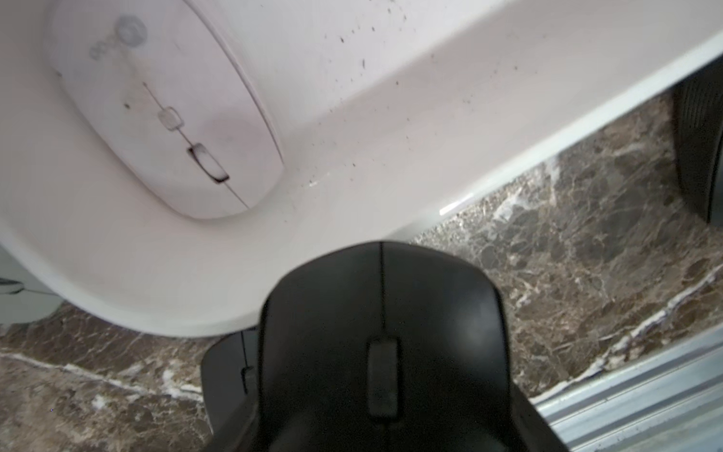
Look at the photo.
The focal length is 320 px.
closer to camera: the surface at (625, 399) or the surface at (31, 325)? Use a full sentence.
The surface at (625, 399) and the surface at (31, 325) differ in depth, and the closer of them is the surface at (31, 325).
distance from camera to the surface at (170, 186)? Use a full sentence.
From the viewpoint of this photo, the surface at (170, 186) is 127mm away.
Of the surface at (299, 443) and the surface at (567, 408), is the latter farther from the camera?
yes
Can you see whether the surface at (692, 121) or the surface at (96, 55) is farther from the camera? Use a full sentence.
Between the surface at (96, 55) and the surface at (692, 121), the one that lies farther from the camera is the surface at (692, 121).
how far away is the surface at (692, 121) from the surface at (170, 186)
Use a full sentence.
The straight-line distance between the surface at (170, 186) and the surface at (692, 121) is 232mm.
